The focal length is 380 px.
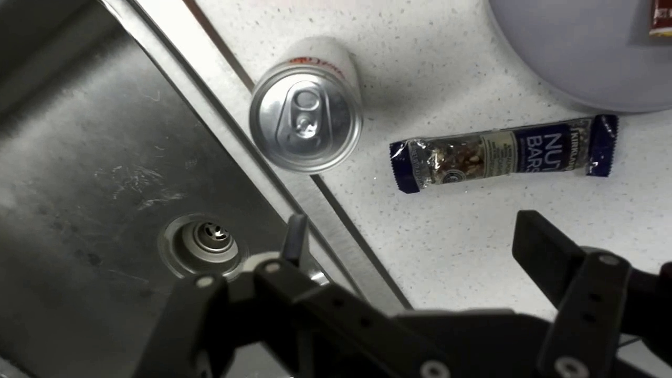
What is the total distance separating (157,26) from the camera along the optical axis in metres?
0.261

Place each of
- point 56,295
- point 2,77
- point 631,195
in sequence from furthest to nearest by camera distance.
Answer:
1. point 56,295
2. point 2,77
3. point 631,195

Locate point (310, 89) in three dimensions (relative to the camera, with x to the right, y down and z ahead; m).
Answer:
(-0.014, -0.044, 0.175)

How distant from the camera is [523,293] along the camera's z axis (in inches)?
14.31

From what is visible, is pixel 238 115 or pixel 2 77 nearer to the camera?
pixel 238 115

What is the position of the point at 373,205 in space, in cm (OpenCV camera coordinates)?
(2.8, 1.8, 32.2)

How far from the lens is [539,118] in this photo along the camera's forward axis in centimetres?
28.9

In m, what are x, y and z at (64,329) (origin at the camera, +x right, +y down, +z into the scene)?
(-0.398, 0.211, 0.555)

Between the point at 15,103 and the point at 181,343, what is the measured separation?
1.502ft

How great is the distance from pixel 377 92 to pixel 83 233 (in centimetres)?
43.1

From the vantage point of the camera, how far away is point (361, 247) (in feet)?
1.117

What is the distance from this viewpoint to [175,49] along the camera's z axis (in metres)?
0.268

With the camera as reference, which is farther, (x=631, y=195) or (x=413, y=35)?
(x=631, y=195)

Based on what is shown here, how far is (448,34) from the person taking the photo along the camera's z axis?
0.860 feet

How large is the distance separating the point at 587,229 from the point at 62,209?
0.574m

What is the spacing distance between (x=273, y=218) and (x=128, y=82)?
0.218m

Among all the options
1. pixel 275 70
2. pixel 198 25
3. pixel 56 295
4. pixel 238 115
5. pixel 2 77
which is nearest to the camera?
pixel 275 70

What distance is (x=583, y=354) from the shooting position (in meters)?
0.072

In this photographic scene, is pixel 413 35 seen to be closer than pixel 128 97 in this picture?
Yes

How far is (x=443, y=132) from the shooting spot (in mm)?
293

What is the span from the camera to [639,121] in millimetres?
289

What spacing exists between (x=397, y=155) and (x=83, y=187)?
1.280 feet

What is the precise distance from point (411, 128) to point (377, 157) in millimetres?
34
